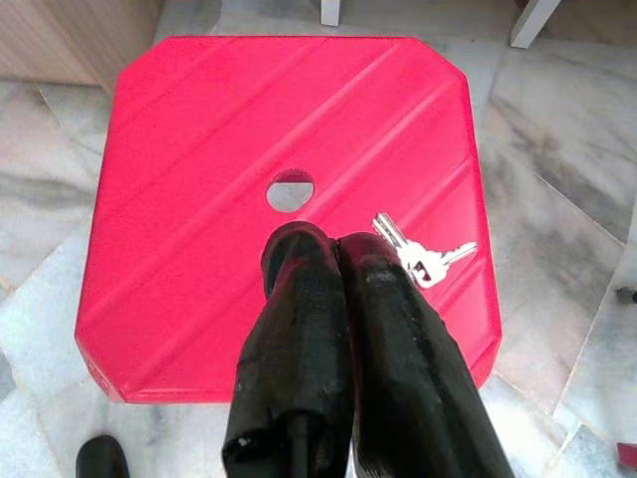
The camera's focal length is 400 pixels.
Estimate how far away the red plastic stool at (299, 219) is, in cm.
26.2
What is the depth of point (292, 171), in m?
0.263
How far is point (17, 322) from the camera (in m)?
0.663
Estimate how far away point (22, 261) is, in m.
0.694
